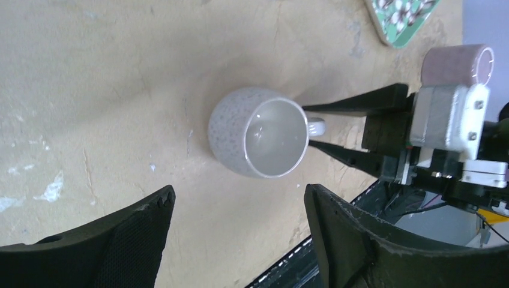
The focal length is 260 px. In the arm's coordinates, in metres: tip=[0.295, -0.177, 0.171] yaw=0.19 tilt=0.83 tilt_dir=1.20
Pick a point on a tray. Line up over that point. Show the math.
Tray: at (398, 15)
Going straight down, the gripper lands at: (177, 148)
Gap right in the image ≈ 0.372 m
Gap up in the image ≈ 0.201 m
Image right, in the arm's axes = (cos(yaw), sin(yaw)) = (cos(0.19), sin(0.19)) = (0.982, 0.189)
Image up, in the arm's axes = (-sin(yaw), cos(yaw)) = (-0.189, 0.982)
Move = gap right · image right + gap up · image up = 0.372 · (0.982, 0.189) + 0.201 · (-0.189, 0.982) = (0.327, 0.268) m
New position = tip + move = (0.295, -0.177) + (0.327, 0.268) = (0.622, 0.091) m
Distance to move = √(0.327² + 0.268²) = 0.423 m
Lined up to begin with (within 0.02 m)? 0.423 ≥ 0.02, so no
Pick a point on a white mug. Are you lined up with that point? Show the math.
White mug: at (262, 128)
Going straight down, the gripper lands at: (177, 148)
Gap right in the image ≈ 0.094 m
Gap up in the image ≈ 0.021 m
Image right, in the arm's axes = (cos(yaw), sin(yaw)) = (cos(0.19), sin(0.19)) = (0.982, 0.189)
Image up, in the arm's axes = (-sin(yaw), cos(yaw)) = (-0.189, 0.982)
Move = gap right · image right + gap up · image up = 0.094 · (0.982, 0.189) + 0.021 · (-0.189, 0.982) = (0.088, 0.038) m
New position = tip + move = (0.295, -0.177) + (0.088, 0.038) = (0.383, -0.139) m
Distance to move = √(0.088² + 0.038²) = 0.096 m
Lined up (within 0.02 m)? 0.096 ≥ 0.02, so no
